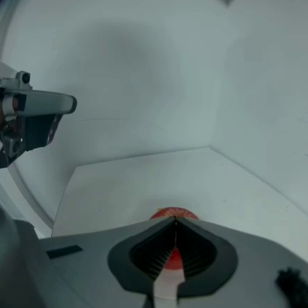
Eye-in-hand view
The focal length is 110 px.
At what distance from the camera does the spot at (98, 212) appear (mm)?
Estimated at 211 mm.
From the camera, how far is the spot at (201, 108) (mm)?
Maybe 438 mm.
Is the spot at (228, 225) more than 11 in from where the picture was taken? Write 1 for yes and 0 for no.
0
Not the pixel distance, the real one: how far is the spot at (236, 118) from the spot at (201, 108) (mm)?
roughly 161 mm
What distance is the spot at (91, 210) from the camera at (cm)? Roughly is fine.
Close to 22 cm.
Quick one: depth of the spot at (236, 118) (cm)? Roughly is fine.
About 36 cm from the camera.
